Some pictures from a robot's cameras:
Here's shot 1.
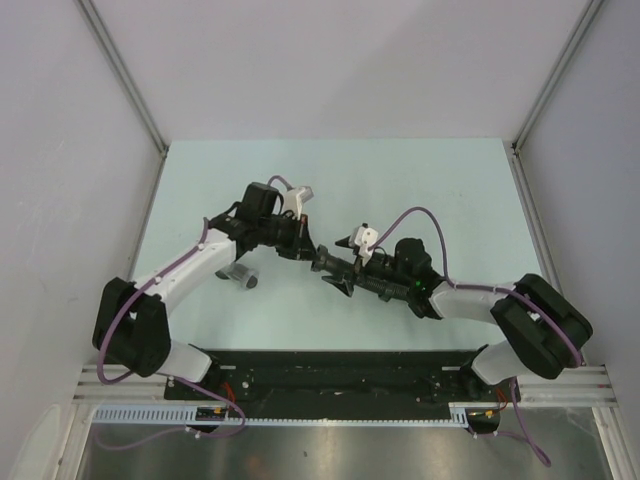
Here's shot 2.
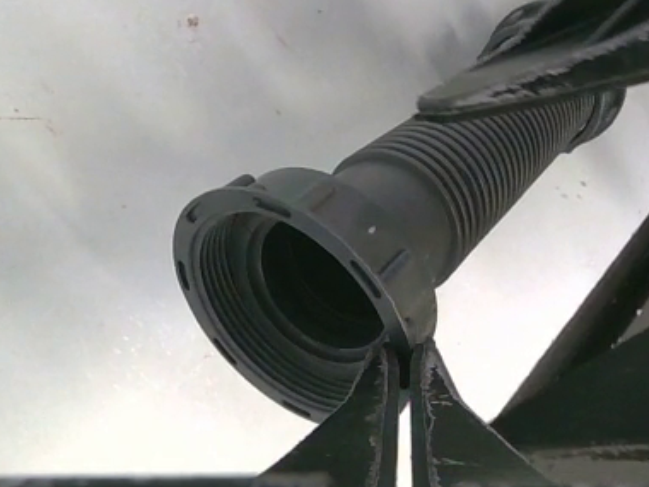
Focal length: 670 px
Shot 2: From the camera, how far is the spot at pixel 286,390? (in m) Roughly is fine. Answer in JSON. {"estimate_m": 0.18}
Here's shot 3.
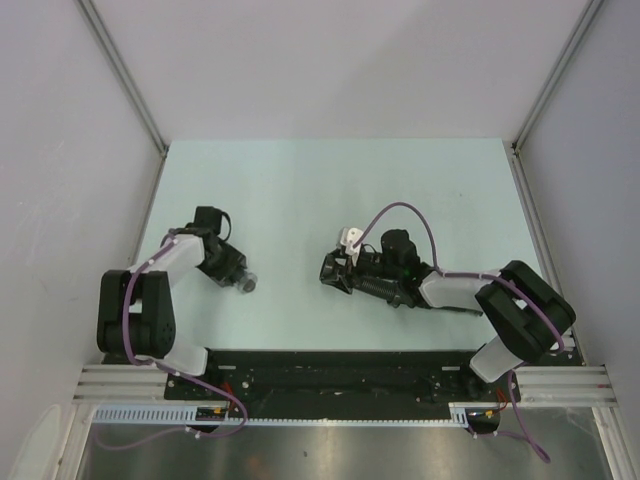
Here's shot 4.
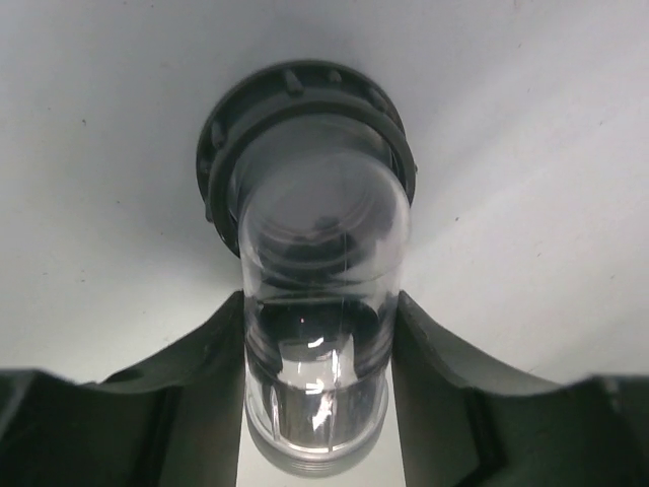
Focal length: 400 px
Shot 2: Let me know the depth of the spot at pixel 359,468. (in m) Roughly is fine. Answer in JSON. {"estimate_m": 0.08}
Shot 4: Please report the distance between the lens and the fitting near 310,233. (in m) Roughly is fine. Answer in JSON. {"estimate_m": 0.11}
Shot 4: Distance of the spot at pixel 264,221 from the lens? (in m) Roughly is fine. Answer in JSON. {"estimate_m": 0.11}
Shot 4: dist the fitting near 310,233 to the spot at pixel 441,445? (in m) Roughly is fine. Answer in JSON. {"estimate_m": 0.06}
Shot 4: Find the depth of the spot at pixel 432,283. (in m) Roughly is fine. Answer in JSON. {"estimate_m": 0.18}
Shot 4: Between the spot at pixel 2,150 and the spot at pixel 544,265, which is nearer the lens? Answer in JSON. {"estimate": "spot at pixel 2,150"}
